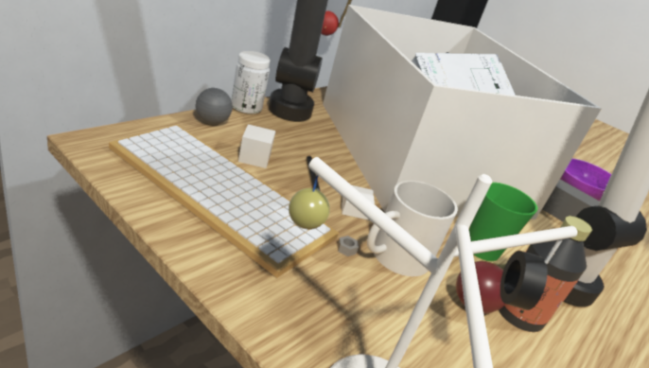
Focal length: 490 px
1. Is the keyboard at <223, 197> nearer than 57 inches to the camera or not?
Yes
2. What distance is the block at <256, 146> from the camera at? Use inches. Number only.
31.3
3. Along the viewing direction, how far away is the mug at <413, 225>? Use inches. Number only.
24.8
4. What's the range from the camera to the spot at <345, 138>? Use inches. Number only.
37.9
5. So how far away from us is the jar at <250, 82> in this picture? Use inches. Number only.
36.5
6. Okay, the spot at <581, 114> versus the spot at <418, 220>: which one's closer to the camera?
spot at <418, 220>
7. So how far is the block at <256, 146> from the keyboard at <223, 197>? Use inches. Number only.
5.3
